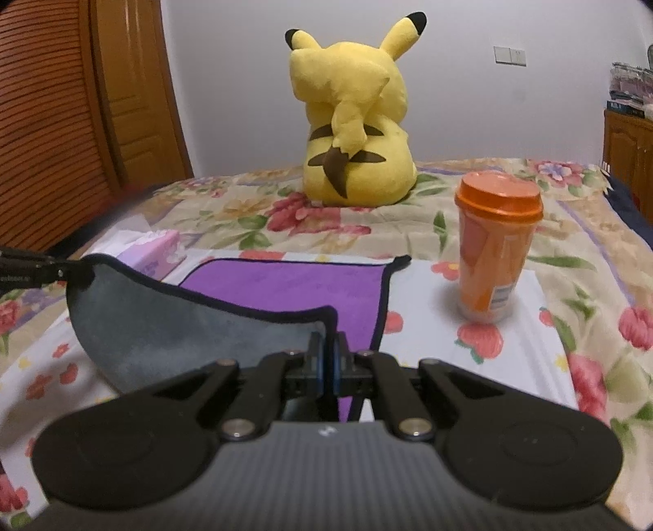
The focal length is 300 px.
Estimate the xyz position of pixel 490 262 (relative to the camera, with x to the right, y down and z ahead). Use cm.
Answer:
(13.9, -0.5, 23.4)

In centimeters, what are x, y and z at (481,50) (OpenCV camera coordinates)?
(75.0, -106.4, 105.0)

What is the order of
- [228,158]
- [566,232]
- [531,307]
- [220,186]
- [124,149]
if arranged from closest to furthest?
1. [531,307]
2. [566,232]
3. [220,186]
4. [124,149]
5. [228,158]

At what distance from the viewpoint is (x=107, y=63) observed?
1.02 m

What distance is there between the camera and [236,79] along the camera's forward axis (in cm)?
145.6

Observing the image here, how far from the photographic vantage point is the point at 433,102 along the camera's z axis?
128.7 centimetres

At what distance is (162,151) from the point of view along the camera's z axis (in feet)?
5.17

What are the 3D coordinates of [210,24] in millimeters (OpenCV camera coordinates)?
(-714, -1468, 1268)

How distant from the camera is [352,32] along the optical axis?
3.882ft

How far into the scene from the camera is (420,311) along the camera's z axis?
0.30 metres

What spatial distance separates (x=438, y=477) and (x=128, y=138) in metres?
1.89

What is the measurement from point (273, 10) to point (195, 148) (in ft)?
3.39

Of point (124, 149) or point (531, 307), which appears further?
point (124, 149)

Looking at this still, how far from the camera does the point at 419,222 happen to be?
514mm

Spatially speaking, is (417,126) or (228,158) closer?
(417,126)

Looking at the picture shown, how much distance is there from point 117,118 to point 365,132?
4.964ft

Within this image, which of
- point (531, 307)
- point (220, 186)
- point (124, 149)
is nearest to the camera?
point (531, 307)

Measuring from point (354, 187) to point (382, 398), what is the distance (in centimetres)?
52.8

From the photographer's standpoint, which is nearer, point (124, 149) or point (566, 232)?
point (566, 232)

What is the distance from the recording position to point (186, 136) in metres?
1.75

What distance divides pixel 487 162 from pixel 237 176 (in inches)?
31.25

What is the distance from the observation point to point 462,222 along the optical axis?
0.811 feet

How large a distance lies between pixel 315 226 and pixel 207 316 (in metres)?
0.39
